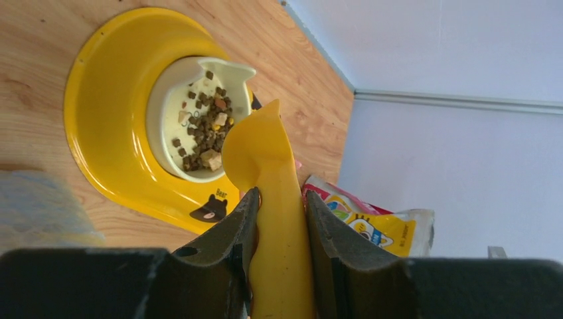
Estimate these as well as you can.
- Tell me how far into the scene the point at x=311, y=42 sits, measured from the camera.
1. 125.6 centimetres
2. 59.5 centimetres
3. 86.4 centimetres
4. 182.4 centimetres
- 2.
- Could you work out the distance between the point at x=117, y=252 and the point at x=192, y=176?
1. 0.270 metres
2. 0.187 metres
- 1.
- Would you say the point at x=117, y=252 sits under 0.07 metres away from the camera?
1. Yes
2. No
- 1.
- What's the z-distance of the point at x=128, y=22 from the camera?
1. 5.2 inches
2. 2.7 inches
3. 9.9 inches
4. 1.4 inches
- 3.
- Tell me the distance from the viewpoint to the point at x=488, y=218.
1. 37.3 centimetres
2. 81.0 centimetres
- 2.
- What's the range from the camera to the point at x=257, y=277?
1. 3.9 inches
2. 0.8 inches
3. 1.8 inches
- 1.
